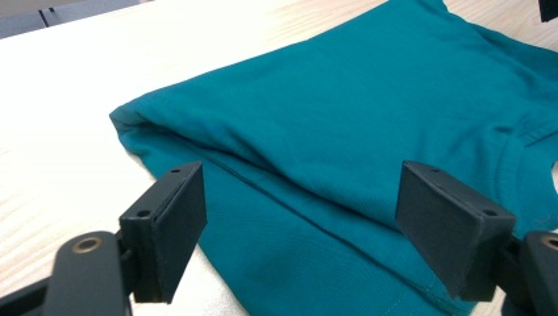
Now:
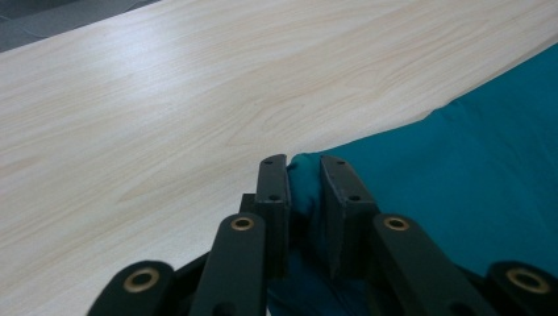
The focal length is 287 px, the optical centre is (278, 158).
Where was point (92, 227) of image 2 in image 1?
out of view
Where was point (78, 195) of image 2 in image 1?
out of view
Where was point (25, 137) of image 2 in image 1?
out of view
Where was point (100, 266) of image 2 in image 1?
out of view
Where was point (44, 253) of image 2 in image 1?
out of view
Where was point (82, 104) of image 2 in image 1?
out of view
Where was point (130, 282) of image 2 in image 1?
on the gripper
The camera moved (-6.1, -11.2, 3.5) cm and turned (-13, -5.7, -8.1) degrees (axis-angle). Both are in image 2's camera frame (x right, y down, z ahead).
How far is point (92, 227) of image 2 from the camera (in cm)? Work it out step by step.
Match in image 1: out of view, so can't triangulate
Estimated depth ≈ 16.3 cm
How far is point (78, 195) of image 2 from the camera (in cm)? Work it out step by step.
Match in image 1: out of view, so can't triangulate
Estimated depth ≈ 17.2 cm
